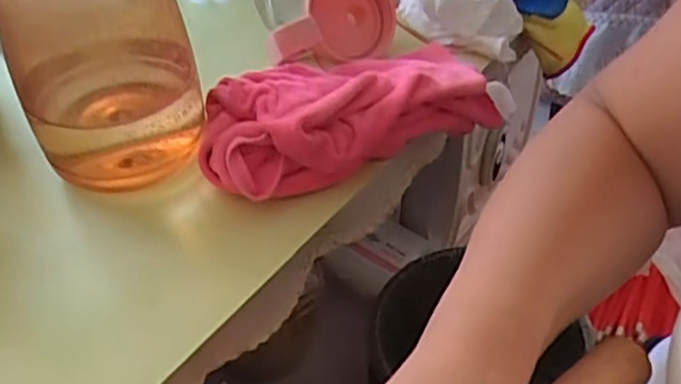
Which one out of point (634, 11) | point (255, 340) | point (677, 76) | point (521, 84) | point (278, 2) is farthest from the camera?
point (634, 11)

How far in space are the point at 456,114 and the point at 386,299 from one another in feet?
0.893

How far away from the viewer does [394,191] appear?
0.574 meters

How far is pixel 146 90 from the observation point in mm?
542

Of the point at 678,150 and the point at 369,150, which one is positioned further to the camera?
the point at 369,150

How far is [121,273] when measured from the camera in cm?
48.0

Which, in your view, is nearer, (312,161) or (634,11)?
(312,161)

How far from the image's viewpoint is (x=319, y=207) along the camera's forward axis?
20.02 inches

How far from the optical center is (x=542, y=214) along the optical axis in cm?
31.5

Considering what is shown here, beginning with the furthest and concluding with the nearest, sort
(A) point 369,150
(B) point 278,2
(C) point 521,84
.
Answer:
(C) point 521,84
(B) point 278,2
(A) point 369,150

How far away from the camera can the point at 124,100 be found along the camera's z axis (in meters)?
0.529

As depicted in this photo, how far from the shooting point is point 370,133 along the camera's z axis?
51.6cm

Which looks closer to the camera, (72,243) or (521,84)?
(72,243)

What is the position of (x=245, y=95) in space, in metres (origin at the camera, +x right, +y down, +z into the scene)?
(-0.074, -0.076, 0.527)

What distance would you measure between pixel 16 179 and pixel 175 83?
0.474 ft

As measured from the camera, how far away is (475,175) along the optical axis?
0.865m

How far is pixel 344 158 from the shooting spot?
1.601 feet

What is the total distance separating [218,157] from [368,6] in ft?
0.842

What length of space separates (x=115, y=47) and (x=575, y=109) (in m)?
0.347

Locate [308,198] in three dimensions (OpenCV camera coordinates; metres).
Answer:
(-0.024, 0.005, 0.510)

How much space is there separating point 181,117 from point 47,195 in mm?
119

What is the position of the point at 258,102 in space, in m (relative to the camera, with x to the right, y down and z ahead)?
(-0.062, -0.068, 0.510)
